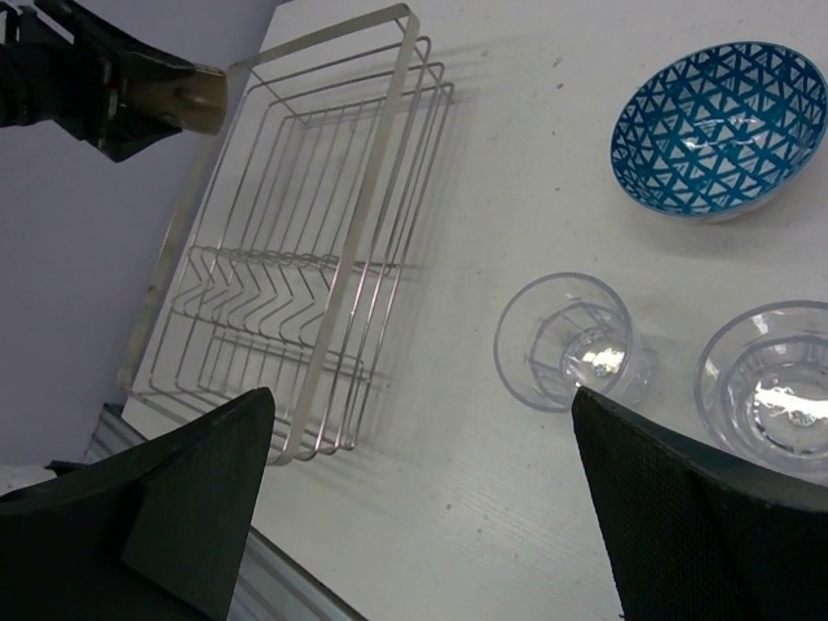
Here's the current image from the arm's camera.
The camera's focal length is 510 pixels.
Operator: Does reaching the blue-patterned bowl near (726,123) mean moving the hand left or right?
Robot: Right
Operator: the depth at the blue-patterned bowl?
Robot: 13.4 inches
